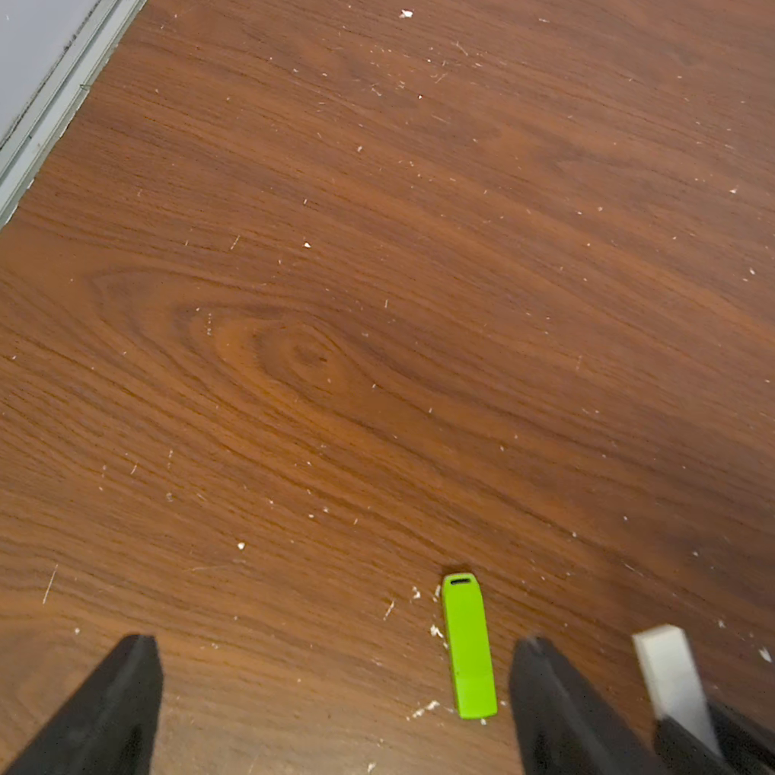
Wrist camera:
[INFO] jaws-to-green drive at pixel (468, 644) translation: Right: 6cm, down: 14cm, forward: 9cm
